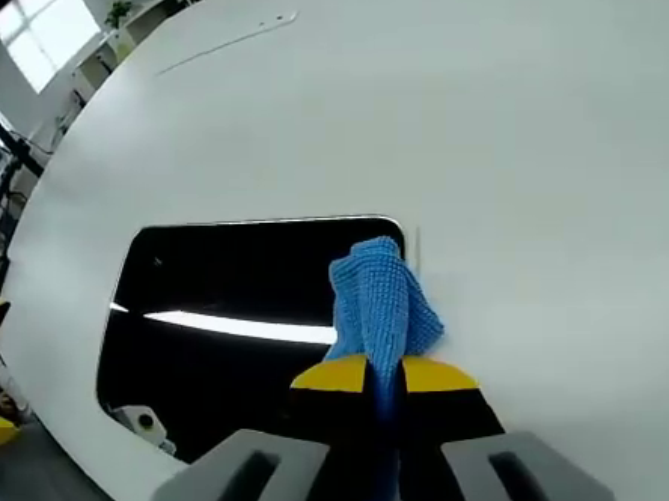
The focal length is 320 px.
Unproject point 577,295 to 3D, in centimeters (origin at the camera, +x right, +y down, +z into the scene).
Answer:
(11.9, 2.6, 12.3)

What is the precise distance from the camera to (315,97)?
256 millimetres

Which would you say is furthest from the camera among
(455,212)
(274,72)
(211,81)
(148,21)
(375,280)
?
(148,21)

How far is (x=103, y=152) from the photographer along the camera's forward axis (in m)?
0.39

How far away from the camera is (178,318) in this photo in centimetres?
18.7

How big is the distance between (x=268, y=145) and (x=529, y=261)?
0.21 m

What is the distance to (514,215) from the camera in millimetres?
153

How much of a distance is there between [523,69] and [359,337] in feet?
0.82

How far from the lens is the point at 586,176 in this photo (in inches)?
5.71

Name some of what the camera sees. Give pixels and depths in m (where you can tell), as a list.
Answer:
- blue cleaning cloth [380, 309]: 0.110 m
- dark mirror [222, 301]

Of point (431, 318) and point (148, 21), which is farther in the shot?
point (148, 21)

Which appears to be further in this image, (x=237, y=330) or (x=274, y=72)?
(x=274, y=72)

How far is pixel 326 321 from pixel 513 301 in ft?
0.30

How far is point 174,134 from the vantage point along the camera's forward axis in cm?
31.4

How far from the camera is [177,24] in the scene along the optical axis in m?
0.73

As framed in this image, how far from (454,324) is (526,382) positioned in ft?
0.15

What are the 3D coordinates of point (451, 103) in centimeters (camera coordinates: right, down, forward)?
(8.6, -10.9, 20.5)

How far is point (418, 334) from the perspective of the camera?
12.2cm
